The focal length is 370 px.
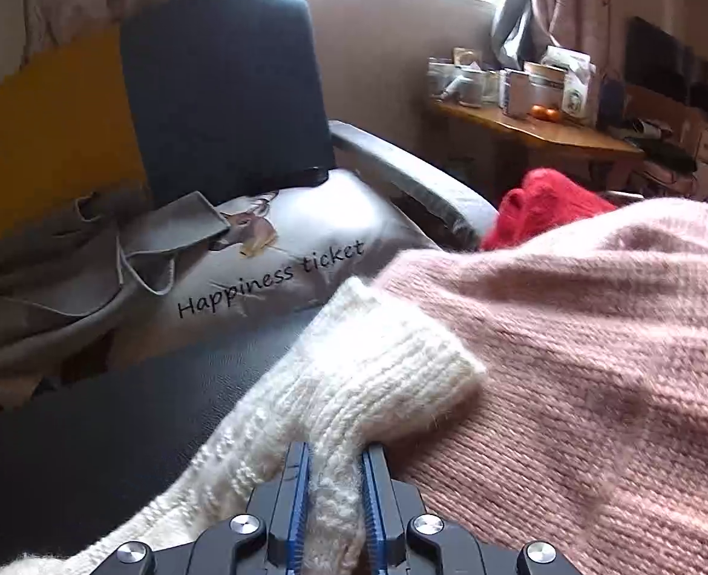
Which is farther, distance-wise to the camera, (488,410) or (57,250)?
(57,250)

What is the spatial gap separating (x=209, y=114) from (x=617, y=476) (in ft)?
2.41

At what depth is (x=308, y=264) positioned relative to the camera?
20.04 inches

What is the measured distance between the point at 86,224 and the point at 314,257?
0.39 meters

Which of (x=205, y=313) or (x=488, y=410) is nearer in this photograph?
(x=488, y=410)

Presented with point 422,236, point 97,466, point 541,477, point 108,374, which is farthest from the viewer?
point 422,236

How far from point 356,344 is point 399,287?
0.05 meters

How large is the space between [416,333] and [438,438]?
0.115 ft

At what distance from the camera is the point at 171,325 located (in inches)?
17.44

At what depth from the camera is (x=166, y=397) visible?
0.21m

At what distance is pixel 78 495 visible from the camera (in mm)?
155

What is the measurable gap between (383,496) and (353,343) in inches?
2.36

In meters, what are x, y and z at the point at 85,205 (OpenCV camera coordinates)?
(-0.445, -0.160, 0.500)

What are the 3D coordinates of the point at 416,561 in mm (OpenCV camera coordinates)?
(14, 56, 61)

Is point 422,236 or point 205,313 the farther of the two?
point 422,236

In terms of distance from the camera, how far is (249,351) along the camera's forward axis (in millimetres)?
246

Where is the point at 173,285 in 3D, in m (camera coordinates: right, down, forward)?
(-0.239, -0.009, 0.457)

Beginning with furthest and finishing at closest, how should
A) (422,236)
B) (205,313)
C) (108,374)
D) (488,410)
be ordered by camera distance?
(422,236) > (205,313) > (108,374) > (488,410)

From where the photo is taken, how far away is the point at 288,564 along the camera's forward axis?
5.9 cm

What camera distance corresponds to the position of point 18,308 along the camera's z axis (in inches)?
15.50

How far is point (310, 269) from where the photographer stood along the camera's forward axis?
19.99 inches

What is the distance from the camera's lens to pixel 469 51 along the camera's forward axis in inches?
37.70

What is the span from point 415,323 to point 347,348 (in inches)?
1.00
